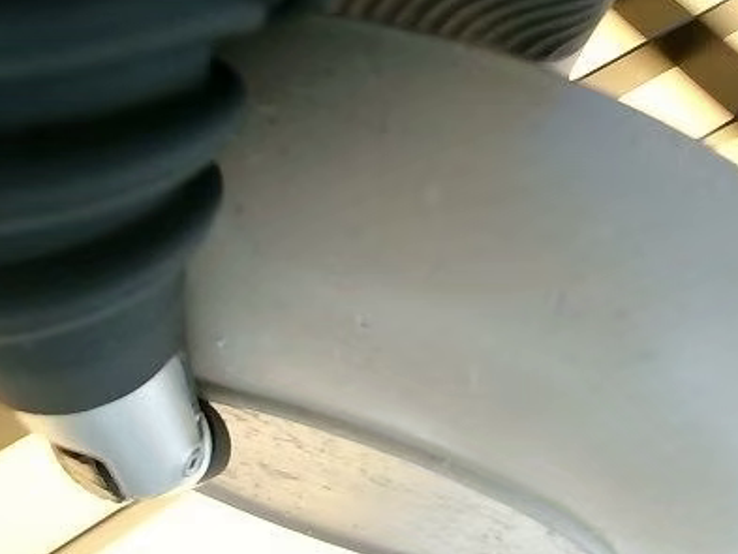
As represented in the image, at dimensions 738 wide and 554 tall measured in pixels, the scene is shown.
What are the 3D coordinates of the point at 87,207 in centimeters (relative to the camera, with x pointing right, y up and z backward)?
(-2.8, 0.7, -5.8)

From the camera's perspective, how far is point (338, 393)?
0.086m

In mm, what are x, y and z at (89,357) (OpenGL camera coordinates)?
(-37, -10, -74)

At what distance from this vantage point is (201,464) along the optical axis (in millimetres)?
105

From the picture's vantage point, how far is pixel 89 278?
0.064 meters

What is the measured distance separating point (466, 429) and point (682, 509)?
0.118 ft

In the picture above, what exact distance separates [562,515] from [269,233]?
0.209 feet

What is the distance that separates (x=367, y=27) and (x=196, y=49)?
2.5 centimetres

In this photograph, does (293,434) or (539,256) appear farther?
(293,434)

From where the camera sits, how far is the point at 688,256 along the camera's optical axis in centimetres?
8.2

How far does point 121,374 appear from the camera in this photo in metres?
0.079

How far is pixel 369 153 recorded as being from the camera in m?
0.080

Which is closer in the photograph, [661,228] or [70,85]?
[70,85]

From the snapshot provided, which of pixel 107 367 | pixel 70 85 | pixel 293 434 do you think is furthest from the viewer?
pixel 293 434

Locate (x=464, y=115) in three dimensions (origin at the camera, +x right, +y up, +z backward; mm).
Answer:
(11, 19, -80)

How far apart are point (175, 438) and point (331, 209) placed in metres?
0.048

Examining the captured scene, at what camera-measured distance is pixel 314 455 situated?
0.137 meters

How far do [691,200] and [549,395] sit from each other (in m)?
0.030

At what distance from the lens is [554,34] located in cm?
10.3

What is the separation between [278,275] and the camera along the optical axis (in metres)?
0.081

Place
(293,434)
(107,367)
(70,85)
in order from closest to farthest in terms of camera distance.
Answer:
(70,85) < (107,367) < (293,434)

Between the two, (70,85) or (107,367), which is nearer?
(70,85)

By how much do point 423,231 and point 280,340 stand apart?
0.081 feet
